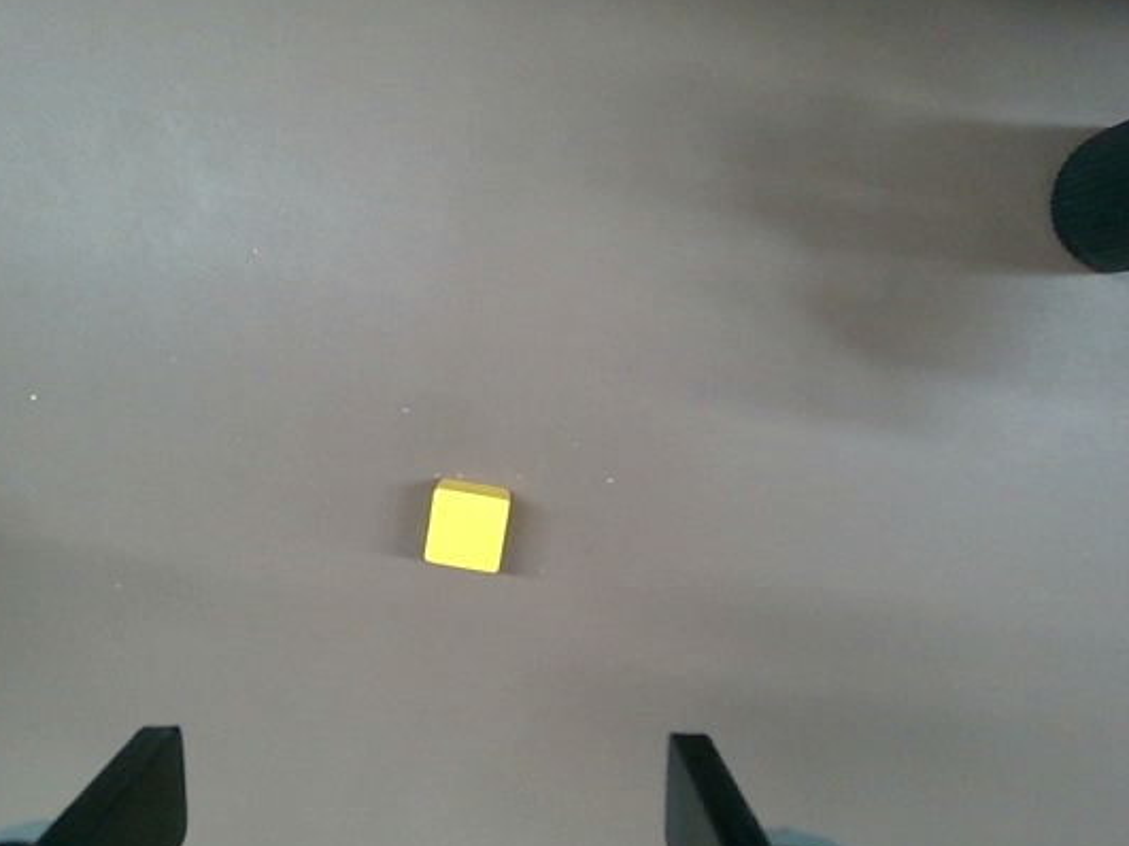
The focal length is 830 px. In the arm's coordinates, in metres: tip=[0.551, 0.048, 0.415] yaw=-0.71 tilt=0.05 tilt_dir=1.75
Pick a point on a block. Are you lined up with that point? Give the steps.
Block: pixel (466, 526)
Where the gripper would land: (487, 495)
Error right in the picture ~ -0.013 m
Error up in the picture ~ -0.019 m
Picture right, in the arm's axes = (cos(yaw), sin(yaw)) = (cos(-0.71), sin(-0.71)) = (0.758, -0.652)
Picture up, in the arm's axes = (-sin(yaw), cos(yaw)) = (0.652, 0.758)
Move = error right * picture right + error up * picture up = -0.013 * (0.758, -0.652) + (-0.019) * (0.652, 0.758) = (-0.022, -0.006) m
Target = tip + move = (0.551, 0.048) + (-0.022, -0.006) = (0.529, 0.042) m
Distance to move = sqrt((-0.022)**2 + (-0.006)**2) = 0.023 m
Lined up (within 0.02 m)? 0.023 >= 0.02, so no
